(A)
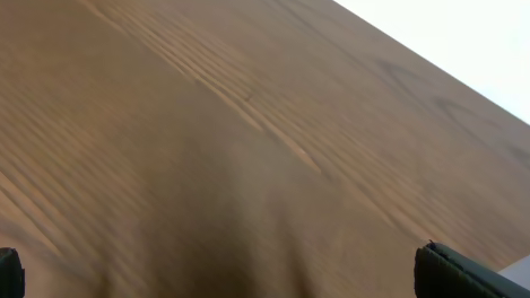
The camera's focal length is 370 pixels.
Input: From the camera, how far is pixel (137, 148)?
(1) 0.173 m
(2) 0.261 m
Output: 2
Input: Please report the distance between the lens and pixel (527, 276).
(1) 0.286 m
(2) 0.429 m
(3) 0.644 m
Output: 1
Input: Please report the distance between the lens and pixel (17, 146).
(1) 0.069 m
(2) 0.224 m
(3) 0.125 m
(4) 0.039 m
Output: 2
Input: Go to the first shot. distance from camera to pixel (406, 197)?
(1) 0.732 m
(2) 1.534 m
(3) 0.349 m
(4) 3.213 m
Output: 3
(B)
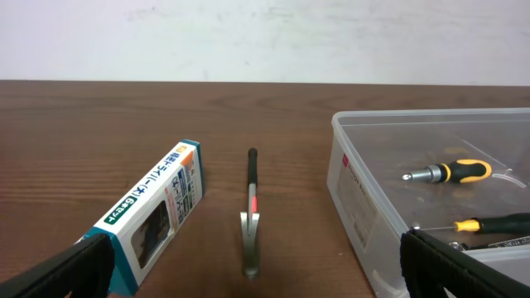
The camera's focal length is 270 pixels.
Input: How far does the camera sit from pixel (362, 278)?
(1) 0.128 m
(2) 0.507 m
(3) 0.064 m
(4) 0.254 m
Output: 4
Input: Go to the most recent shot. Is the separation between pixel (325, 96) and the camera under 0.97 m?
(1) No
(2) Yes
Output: 2
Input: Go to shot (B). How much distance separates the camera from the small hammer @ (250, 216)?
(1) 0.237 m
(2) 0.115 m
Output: 1
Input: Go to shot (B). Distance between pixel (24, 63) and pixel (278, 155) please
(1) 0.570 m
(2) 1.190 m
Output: 1
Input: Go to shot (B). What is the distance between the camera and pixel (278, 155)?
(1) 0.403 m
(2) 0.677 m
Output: 1
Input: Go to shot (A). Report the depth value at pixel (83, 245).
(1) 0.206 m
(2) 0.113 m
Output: 1
